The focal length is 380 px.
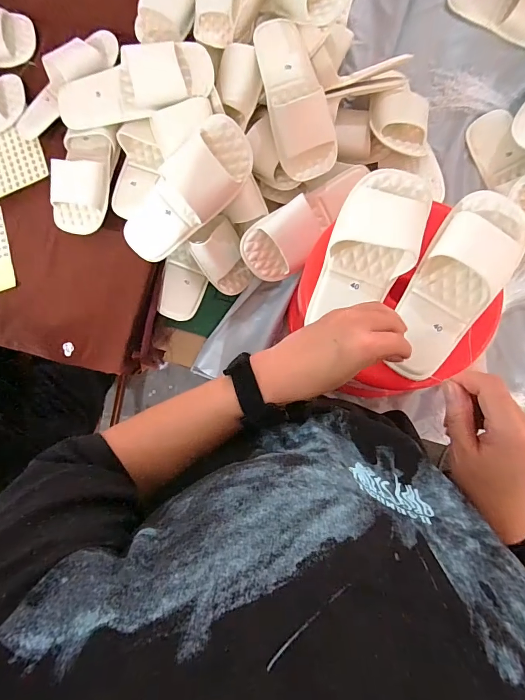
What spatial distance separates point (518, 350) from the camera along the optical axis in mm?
697

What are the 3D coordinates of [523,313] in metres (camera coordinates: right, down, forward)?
(0.483, -0.068, 0.696)

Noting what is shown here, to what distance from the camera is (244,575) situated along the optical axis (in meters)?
0.175

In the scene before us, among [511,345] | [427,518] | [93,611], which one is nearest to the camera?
[93,611]

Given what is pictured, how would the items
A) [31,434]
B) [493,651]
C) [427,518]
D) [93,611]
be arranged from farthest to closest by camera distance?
[31,434]
[427,518]
[493,651]
[93,611]

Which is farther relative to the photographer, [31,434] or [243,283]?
[31,434]

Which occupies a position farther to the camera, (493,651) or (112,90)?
(112,90)

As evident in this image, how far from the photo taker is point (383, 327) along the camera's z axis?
0.330m

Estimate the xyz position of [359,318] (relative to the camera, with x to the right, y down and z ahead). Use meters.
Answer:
(0.081, -0.026, 0.315)

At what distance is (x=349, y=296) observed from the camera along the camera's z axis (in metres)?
0.466

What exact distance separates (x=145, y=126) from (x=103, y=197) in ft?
0.453

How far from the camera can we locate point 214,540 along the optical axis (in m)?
0.188

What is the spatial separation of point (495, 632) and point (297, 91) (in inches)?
26.86

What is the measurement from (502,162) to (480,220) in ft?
1.310

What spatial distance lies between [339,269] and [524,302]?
0.443 meters

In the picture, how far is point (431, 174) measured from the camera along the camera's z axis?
26.52 inches

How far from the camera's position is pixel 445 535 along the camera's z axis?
0.235 metres

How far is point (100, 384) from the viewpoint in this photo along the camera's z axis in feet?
3.183

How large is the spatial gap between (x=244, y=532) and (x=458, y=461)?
0.199 metres

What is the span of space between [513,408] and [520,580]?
0.381 ft

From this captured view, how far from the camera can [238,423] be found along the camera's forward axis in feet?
1.083

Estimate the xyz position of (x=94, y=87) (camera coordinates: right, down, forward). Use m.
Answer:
(-0.273, -0.428, 0.611)

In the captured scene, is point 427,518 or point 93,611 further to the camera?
point 427,518
